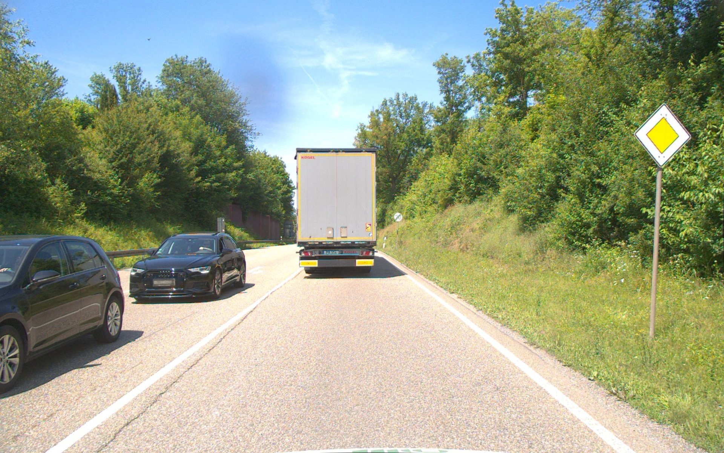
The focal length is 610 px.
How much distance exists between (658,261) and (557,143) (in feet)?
27.1

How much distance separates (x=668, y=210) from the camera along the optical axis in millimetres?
13039

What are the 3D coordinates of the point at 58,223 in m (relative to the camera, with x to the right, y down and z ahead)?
(-14.50, 0.04, 28.51)

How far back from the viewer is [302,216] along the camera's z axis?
18.8 meters

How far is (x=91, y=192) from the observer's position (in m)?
34.4

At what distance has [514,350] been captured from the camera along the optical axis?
7.39m

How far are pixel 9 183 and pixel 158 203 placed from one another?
56.7ft

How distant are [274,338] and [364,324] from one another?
66.7 inches

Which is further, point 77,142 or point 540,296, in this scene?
point 77,142

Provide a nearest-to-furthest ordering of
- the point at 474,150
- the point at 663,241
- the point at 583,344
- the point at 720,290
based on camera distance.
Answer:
the point at 583,344
the point at 720,290
the point at 663,241
the point at 474,150

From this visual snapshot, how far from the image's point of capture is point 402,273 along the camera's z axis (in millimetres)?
20882

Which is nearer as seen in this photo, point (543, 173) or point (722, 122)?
point (722, 122)

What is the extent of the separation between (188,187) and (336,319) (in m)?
43.5

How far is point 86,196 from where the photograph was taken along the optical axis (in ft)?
109

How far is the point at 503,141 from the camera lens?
101 ft

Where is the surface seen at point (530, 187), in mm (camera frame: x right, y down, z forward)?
(5990, -1252, 22391)

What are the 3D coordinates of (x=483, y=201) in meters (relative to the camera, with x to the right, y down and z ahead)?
(5.72, -0.99, 30.22)

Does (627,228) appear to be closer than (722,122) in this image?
No

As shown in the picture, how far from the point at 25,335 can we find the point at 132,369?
1.10 metres

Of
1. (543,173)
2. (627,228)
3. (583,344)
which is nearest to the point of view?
(583,344)

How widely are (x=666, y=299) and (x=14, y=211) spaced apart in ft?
87.6

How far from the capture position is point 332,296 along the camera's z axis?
13762 millimetres

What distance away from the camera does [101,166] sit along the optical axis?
34306 mm
